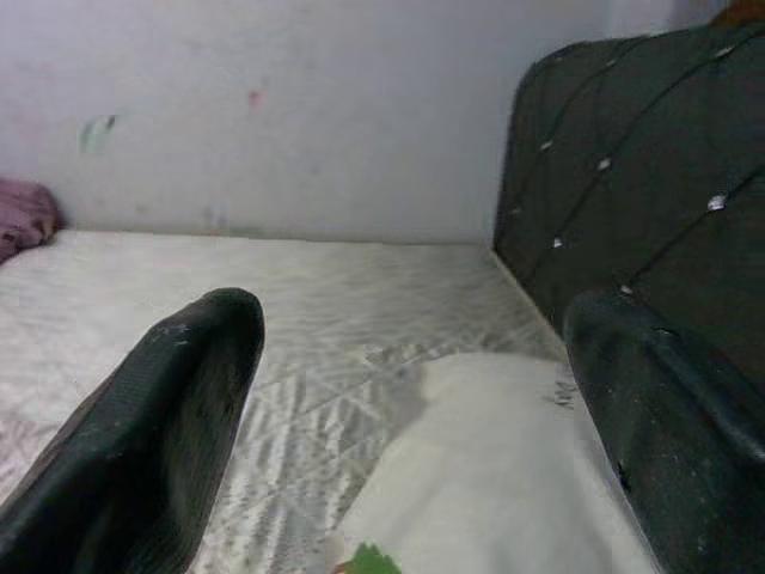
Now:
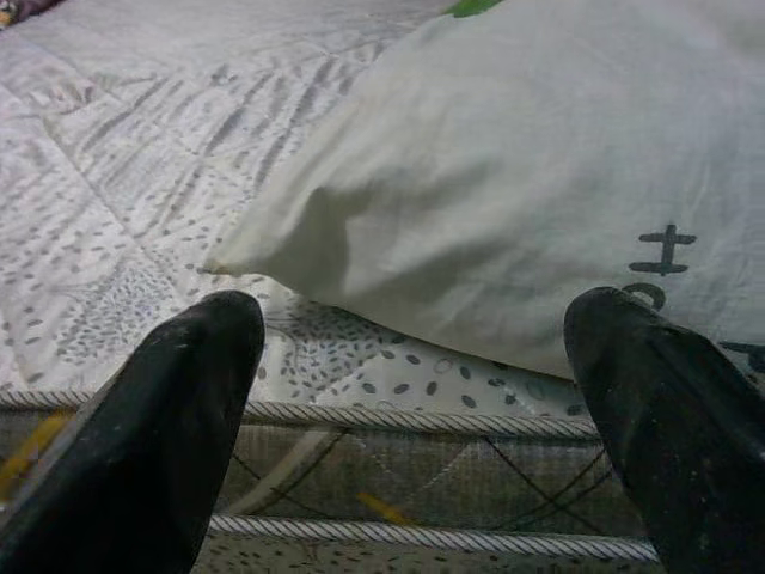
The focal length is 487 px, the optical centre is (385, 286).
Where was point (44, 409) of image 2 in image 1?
out of view
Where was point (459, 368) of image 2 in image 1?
out of view
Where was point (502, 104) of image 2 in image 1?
out of view
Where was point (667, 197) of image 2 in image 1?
out of view
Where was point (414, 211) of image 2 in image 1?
out of view
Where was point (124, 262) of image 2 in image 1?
out of view
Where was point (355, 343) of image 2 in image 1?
out of view
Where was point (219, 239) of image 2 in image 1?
out of view
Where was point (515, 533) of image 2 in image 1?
out of view
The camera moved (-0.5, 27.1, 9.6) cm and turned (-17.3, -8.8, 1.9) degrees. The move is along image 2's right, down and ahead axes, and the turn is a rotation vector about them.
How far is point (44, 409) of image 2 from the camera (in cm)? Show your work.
Match in image 1: out of view, so can't triangulate
Depth ≈ 26.6 cm
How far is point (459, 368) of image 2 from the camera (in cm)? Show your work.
Match in image 1: out of view, so can't triangulate
Depth ≈ 26.8 cm
